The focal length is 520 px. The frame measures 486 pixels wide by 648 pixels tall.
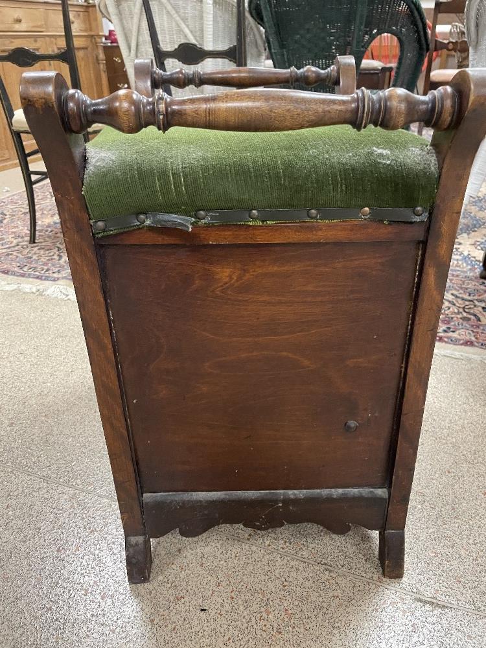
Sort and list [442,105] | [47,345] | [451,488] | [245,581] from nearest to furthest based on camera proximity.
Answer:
[442,105]
[245,581]
[451,488]
[47,345]

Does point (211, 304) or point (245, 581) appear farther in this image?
point (245, 581)

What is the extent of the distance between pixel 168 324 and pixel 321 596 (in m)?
0.51

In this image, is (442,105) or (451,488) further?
(451,488)

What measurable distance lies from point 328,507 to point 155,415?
318 mm

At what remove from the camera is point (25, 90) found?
0.49 meters

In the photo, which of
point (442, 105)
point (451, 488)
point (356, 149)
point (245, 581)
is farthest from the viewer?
point (451, 488)

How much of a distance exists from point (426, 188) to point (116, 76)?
4418mm

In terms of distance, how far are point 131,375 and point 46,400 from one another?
70 cm

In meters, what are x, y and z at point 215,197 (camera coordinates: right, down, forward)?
(-0.03, -0.14, 0.58)

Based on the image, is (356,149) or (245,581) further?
(245,581)

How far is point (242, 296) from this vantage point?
662 mm

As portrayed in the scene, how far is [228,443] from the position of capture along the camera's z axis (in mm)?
782

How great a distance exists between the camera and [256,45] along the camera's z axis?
2158mm

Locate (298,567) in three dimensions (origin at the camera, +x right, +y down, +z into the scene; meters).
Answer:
(0.09, 0.41, 0.87)

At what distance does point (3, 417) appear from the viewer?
4.10ft

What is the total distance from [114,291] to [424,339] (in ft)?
1.33

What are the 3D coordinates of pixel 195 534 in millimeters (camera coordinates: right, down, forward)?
(-79, 349, 858)

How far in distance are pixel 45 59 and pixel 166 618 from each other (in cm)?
215

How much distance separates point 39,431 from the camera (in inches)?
47.3

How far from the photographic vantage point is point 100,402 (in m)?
0.72

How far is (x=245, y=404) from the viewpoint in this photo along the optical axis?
2.45 ft

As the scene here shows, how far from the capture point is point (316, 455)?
79cm
